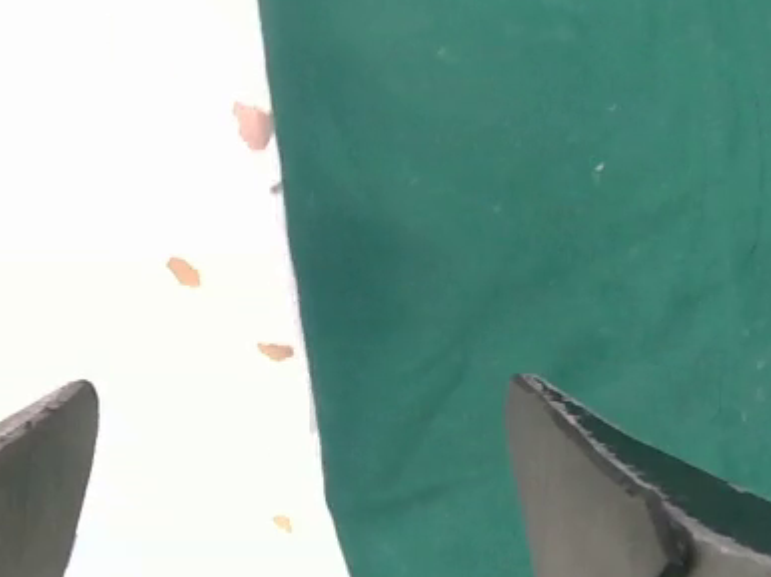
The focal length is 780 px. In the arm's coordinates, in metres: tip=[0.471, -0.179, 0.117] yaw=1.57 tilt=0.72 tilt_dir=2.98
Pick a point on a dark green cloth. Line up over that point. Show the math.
Dark green cloth: pixel (620, 42)
Where the gripper would land: (272, 295)
Gap right in the picture ≈ 0.112 m
Gap up in the picture ≈ 0.080 m
Picture right, in the arm's axes = (cos(yaw), sin(yaw)) = (cos(1.57), sin(1.57)) = (0.001, 1.000)
Picture up, in the arm's axes = (-sin(yaw), cos(yaw)) = (-1.000, 0.001)
Move = gap right · picture right + gap up · picture up = 0.112 · (0.001, 1.000) + 0.080 · (-1.000, 0.001) = (-0.080, 0.112) m
New position = tip + move = (0.471, -0.179) + (-0.080, 0.112) = (0.391, -0.067) m
Distance to move = √((-0.080)² + 0.112²) = 0.138 m
Lined up before the move (within 0.02 m)? 0.138 ≥ 0.02, so no
